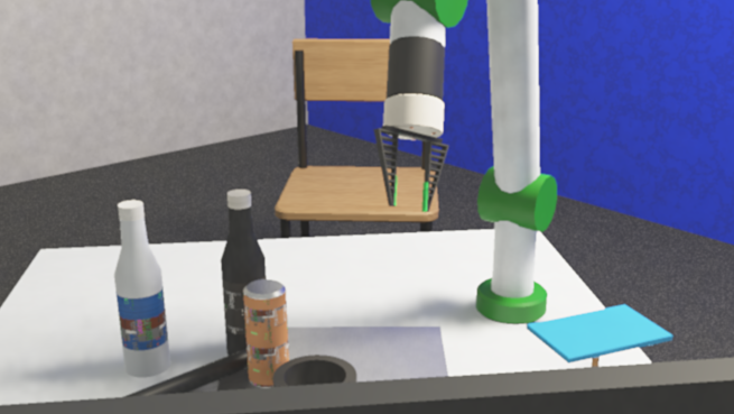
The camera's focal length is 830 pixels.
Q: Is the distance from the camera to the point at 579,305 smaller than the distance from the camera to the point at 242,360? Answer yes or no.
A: No
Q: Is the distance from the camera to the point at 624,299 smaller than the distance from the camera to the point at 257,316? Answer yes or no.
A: No
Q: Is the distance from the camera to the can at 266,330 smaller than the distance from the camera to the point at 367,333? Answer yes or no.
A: Yes
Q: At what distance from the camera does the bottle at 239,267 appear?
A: 108.2 centimeters
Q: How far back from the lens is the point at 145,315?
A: 106.2 centimeters
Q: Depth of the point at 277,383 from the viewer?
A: 98.2 centimeters
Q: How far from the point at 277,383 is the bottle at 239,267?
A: 17.5 centimeters
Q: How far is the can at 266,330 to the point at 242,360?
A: 8.9 centimeters
